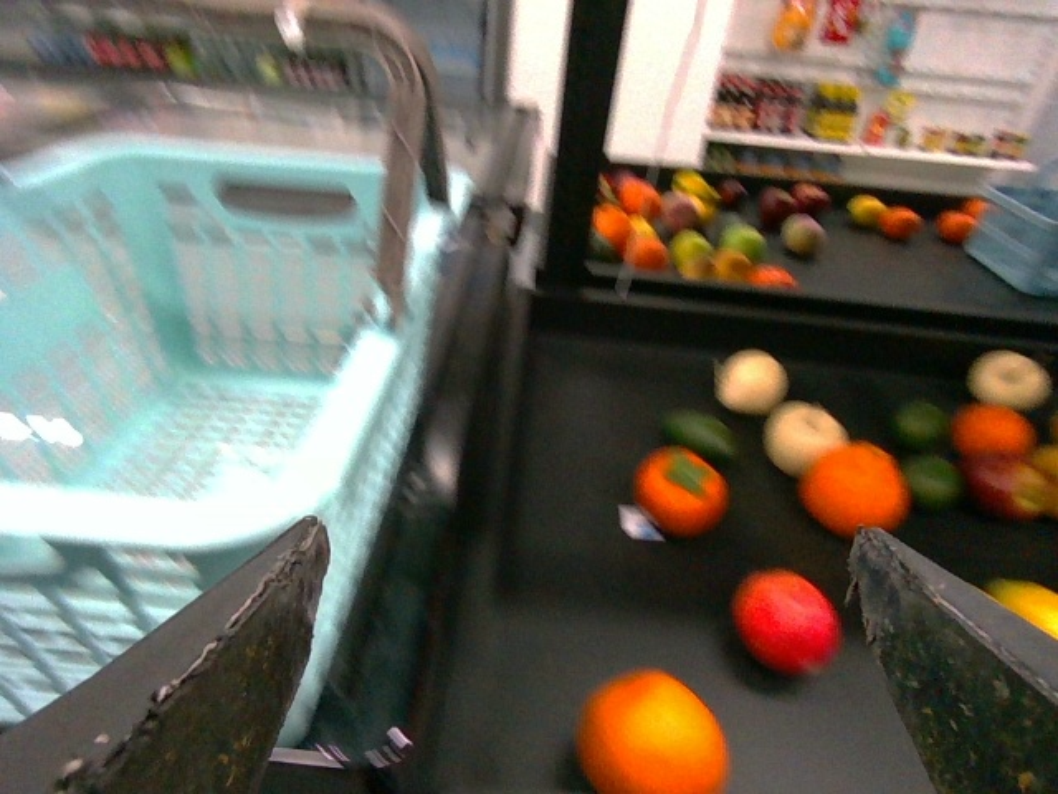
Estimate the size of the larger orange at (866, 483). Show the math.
Physical size ≈ 11.0 cm
Opposite edges: (824, 526), (894, 456)
Size in pixels = √((894 - 824)² + (526 - 456)²) = 99 px
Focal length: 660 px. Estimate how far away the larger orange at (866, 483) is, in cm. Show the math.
Distance from the camera = focal length × physical size / size in pixels = 660 × 11.0 / 99 = 73.3 cm
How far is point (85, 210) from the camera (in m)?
0.425
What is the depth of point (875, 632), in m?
0.094
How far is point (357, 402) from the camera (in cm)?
25.3
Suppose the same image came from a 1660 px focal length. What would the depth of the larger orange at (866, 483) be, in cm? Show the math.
Distance from the camera = focal length × physical size / size in pixels = 1660 × 11.0 / 99 = 184.4 cm
